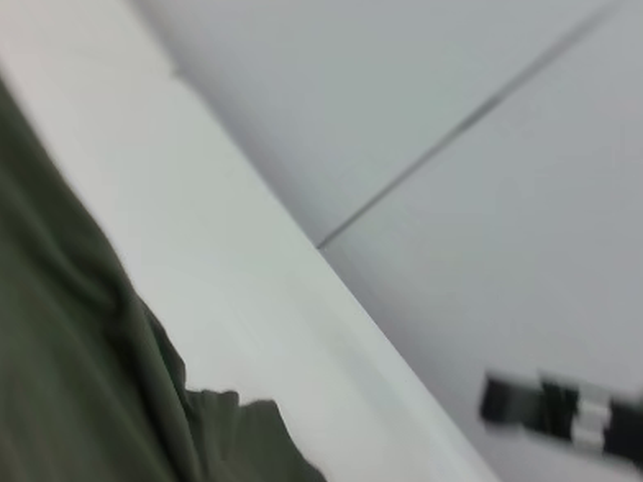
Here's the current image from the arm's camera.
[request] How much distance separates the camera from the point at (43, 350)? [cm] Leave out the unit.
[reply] 42.6
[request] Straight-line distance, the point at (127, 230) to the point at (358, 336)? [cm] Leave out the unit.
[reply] 26.2
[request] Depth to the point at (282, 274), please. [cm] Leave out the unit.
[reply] 74.5
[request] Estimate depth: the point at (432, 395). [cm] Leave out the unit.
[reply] 83.6
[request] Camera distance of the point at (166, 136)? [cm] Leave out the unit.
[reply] 74.5
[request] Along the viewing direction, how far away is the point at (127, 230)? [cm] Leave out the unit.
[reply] 58.4
